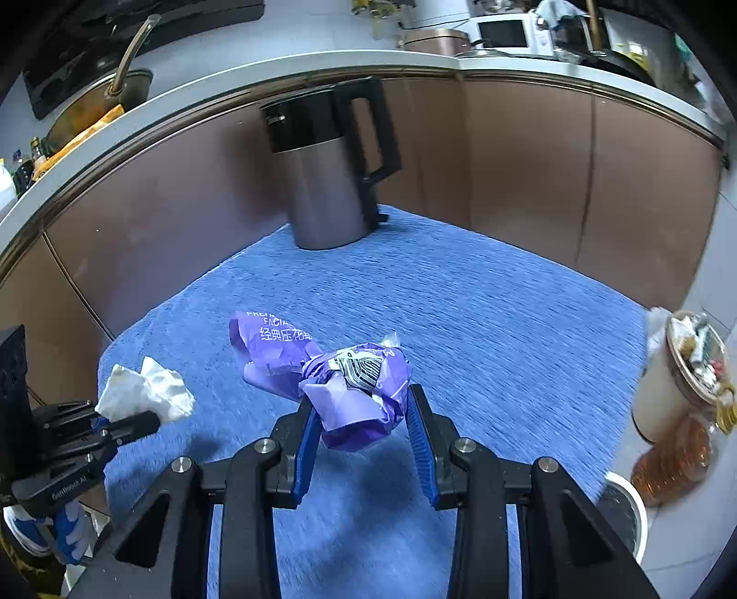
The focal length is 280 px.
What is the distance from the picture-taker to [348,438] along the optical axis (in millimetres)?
106

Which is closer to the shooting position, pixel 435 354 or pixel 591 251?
pixel 435 354

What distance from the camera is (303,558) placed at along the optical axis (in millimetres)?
136

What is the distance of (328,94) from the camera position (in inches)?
10.92

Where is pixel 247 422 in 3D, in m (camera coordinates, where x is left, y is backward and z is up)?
(0.103, -0.226, -0.090)

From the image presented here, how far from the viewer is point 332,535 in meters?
0.147

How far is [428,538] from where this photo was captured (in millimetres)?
135

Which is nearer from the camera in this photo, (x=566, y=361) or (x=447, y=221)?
(x=566, y=361)

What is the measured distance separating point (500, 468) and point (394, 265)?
0.310 m

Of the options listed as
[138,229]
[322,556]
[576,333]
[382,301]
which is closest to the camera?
[322,556]

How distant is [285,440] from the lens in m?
0.078

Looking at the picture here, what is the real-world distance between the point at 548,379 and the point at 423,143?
0.750 metres

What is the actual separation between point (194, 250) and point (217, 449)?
373 millimetres

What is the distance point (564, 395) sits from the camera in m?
0.180

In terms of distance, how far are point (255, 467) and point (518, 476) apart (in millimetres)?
72

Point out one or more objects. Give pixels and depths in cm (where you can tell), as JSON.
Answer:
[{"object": "tissue", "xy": [143, 392], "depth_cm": 15.3}, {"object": "crumpled purple wrapper", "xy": [341, 383], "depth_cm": 10.5}, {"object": "amber bottle", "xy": [673, 461]}, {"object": "white bin", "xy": [622, 507]}]

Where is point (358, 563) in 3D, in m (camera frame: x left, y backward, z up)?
(0.003, -0.130, -0.152)

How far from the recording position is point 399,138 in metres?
0.629
